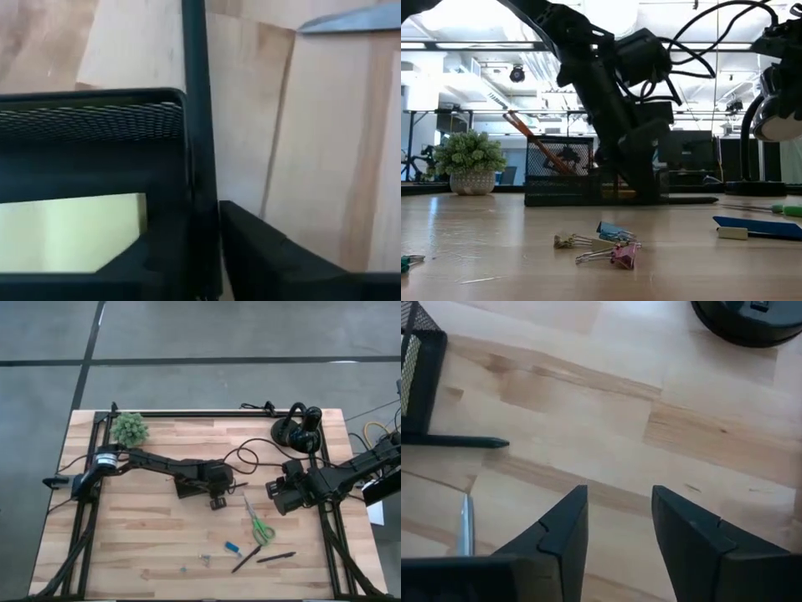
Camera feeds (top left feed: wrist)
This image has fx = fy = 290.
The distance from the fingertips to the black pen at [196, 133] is 3.0 cm.
